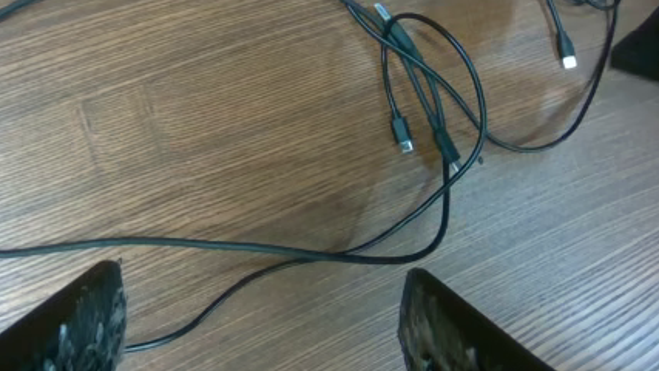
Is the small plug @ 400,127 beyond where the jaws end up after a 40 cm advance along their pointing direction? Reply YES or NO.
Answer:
NO
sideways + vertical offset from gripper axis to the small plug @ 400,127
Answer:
You'd move 3.4 in to the right and 3.3 in down.
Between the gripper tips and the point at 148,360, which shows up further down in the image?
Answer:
In the image, the point at 148,360 appears further down.
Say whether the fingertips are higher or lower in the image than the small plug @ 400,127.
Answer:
The fingertips are lower in the image.
